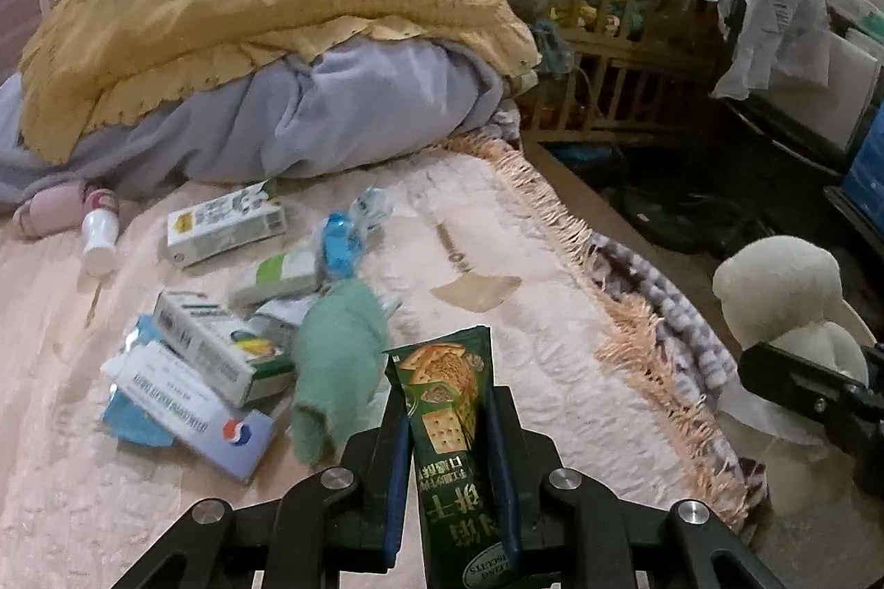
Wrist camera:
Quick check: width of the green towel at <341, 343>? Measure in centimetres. Roughly 4.5 cm.
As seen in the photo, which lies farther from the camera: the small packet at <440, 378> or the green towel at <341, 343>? The green towel.
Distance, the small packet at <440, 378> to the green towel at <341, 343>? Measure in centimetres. Roughly 10.8 cm.
